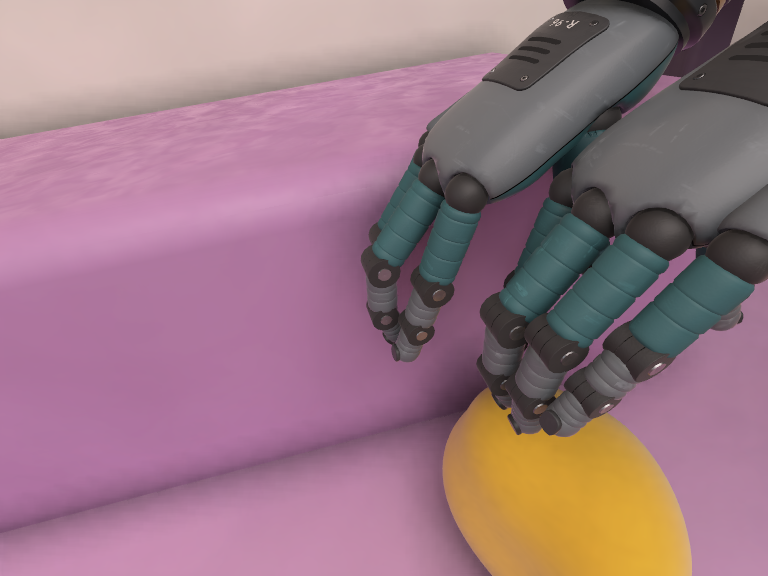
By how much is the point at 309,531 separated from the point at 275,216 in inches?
9.18

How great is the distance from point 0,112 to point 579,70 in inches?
26.25

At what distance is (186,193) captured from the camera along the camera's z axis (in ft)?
0.73

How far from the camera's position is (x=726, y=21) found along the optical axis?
411 mm

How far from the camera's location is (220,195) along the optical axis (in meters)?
0.22

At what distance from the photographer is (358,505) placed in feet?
0.99

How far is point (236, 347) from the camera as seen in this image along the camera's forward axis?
266mm

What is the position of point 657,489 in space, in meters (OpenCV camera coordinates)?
(0.126, 0.093, 0.179)

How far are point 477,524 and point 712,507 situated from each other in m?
0.18

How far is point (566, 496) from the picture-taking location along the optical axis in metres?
0.19

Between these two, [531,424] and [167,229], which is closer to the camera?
[531,424]

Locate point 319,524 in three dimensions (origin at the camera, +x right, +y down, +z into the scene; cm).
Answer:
(-4.9, 17.9, 29.4)

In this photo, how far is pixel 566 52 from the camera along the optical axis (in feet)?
0.47

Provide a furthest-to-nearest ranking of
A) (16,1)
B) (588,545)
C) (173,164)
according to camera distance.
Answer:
1. (16,1)
2. (173,164)
3. (588,545)

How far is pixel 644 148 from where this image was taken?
11.9 centimetres

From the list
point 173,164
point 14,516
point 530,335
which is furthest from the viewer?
point 14,516

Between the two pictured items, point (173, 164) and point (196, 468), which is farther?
point (196, 468)

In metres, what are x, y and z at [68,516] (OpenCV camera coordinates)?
(-0.264, 0.191, 0.325)

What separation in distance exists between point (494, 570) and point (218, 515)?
0.700 feet

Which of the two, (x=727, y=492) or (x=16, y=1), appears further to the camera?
(x=16, y=1)

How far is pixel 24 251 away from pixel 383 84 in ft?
1.18

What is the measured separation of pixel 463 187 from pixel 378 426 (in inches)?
10.12

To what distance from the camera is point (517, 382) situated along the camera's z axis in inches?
5.78
